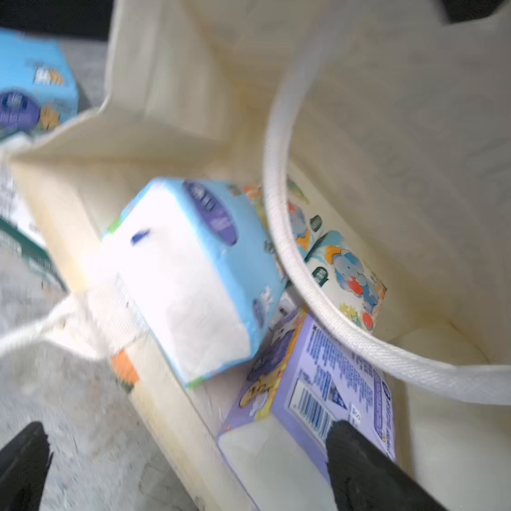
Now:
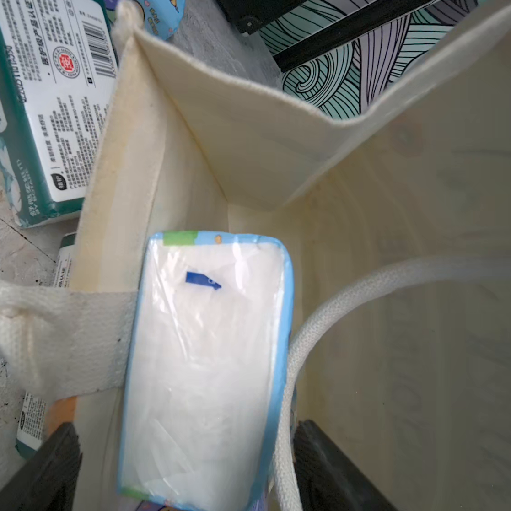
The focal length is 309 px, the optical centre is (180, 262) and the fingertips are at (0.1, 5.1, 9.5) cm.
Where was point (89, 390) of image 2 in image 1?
[129, 341]
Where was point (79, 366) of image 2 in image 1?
[110, 331]
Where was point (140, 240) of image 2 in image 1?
[94, 245]
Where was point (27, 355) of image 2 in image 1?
[76, 345]
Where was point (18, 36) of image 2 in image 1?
out of view
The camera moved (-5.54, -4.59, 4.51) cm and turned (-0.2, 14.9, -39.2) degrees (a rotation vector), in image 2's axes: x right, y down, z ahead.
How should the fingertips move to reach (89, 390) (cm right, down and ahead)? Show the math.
In image 1: (129, 341)
Lens distortion: small
With the camera's turn undone = (129, 341) rotated by (0.2, -14.9, 39.2) degrees = (3, 264)
Disparity in y = 264 - 390 = -126 px
Pixels from centre = 264 - 262 = 2 px
Depth = (focal length * move down - pixels from centre * move ahead) / disparity = (309 * (-4.59) - 2 * 4.51) / (-126) = (-1418.31 - 9.02) / (-126) = -1427.33 / (-126) = 11.3 cm
Right of the camera ≈ -3.4 cm
Down from the camera ≈ 4.4 cm
From the fingertips = (right, down, depth) - fingertips = (-3.4, 4.4, 11.3) - (0.1, 5.1, 9.5) = (-3.5, -0.7, 1.8) cm
Between the fingers? no
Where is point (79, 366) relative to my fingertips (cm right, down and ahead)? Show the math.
In image 1: (110, 331)
Lens distortion: small
With the camera's turn undone = (110, 331) rotated by (0.2, -14.9, 39.2) degrees = (-8, 243)
Disparity in y = 243 - 366 = -123 px
Pixels from centre = 243 - 262 = -19 px
Depth = (focal length * move down - pixels from centre * move ahead) / disparity = (309 * (-4.59) - (-19) * 4.51) / (-123) = (-1418.31 - (-85.69)) / (-123) = -1332.62 / (-123) = 10.8 cm
Right of the camera ≈ -3.6 cm
Down from the camera ≈ 3.4 cm
From the fingertips = (right, down, depth) - fingertips = (-3.6, 3.4, 10.8) - (0.1, 5.1, 9.5) = (-3.7, -1.7, 1.3) cm
Between the fingers? no
